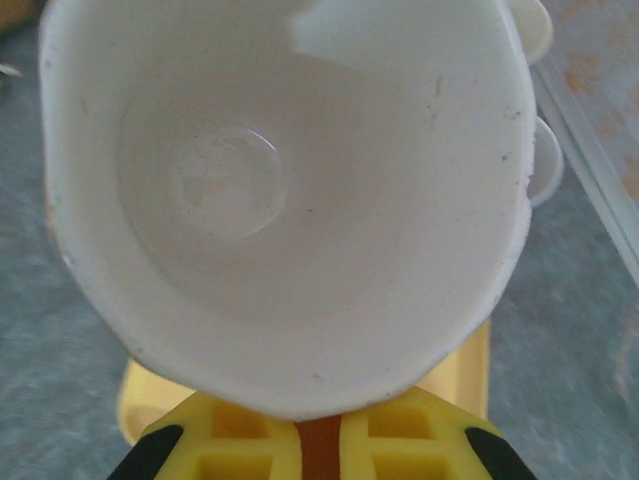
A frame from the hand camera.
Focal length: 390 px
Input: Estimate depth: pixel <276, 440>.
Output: about 59 millimetres
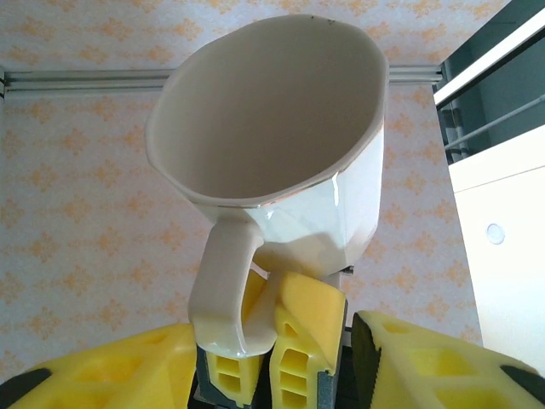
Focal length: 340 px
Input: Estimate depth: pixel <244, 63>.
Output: about 138 millimetres
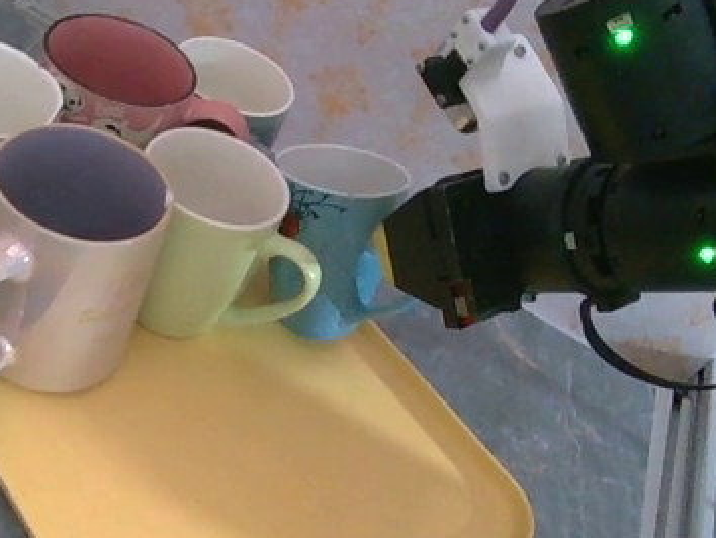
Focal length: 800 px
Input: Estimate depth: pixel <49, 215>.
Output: about 369 millimetres
